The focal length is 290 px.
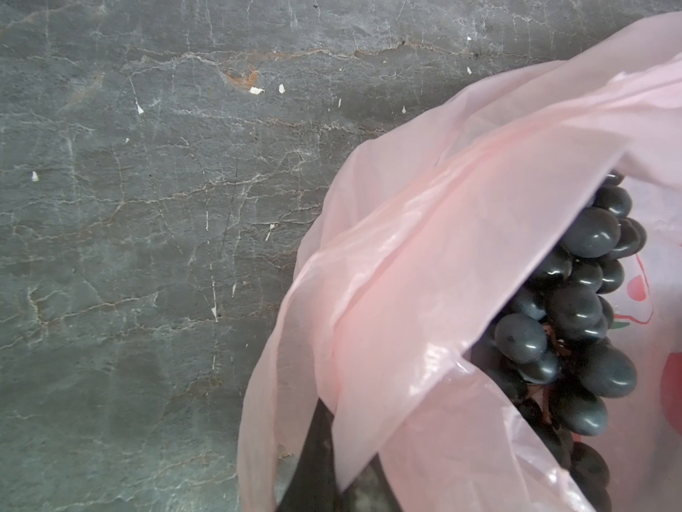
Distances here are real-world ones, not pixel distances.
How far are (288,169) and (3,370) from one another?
0.469 feet

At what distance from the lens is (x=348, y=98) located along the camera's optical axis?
0.166 meters

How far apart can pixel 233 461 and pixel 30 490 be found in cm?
7.4

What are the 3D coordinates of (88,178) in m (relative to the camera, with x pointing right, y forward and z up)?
(-0.120, 0.134, 0.035)

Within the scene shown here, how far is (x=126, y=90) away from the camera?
0.145 m

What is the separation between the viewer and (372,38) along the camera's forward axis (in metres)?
0.177

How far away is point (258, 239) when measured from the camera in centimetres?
14.3

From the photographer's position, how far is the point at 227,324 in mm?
134

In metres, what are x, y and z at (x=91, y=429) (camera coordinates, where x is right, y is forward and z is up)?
(-0.101, 0.119, -0.066)

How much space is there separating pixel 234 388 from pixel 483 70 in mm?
231

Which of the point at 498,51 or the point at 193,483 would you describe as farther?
the point at 498,51

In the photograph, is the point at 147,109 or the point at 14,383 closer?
the point at 14,383

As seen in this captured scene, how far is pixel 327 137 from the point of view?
16.0cm

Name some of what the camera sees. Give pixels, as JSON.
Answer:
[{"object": "bag", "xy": [441, 248]}]

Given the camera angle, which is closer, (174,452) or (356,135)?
(174,452)

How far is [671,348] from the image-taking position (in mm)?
168

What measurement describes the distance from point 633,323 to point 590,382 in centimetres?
8.2

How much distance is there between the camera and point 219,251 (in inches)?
5.47
